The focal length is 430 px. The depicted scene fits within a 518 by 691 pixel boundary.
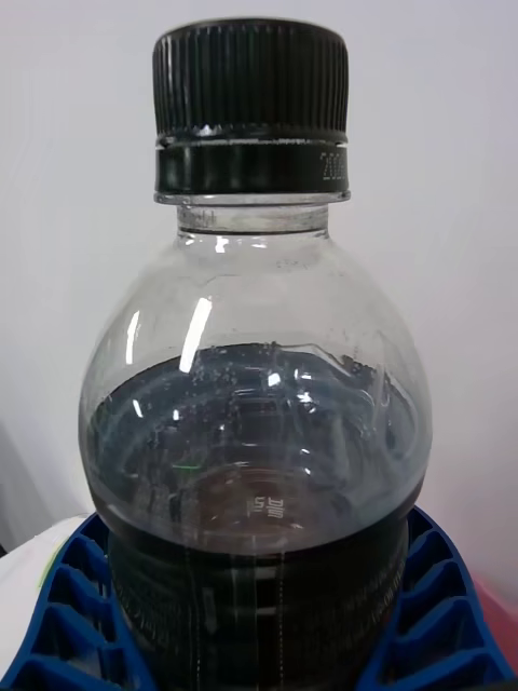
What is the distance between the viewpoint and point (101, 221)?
0.392 metres

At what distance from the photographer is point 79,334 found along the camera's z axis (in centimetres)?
50.1

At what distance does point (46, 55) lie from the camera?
0.350m

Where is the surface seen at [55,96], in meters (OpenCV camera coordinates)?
(-0.172, -0.218, 0.362)

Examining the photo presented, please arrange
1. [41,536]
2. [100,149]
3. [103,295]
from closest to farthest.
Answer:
[100,149]
[103,295]
[41,536]

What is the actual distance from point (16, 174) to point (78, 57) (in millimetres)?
176

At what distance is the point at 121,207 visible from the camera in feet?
1.222

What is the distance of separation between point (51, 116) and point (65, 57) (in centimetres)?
5.5

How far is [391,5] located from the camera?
0.246m

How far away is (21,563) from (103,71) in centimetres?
71.7

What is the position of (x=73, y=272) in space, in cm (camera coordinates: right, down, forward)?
(-19.3, -8.1, 45.2)

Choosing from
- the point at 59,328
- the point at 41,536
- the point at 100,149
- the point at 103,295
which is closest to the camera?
the point at 100,149

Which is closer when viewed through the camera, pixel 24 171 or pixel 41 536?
pixel 24 171

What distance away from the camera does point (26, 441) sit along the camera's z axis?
32.04 inches

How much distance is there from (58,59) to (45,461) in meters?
0.673

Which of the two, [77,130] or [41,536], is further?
[41,536]

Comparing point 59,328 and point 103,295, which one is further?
point 59,328

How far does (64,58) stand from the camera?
339mm

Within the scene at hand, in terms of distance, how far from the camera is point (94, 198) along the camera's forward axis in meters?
0.384

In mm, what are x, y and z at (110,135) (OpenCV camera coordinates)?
(-119, -177, 348)

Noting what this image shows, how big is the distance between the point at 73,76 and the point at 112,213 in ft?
0.358

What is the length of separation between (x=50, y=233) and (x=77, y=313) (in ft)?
0.298

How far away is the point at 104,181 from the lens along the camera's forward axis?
37.0cm
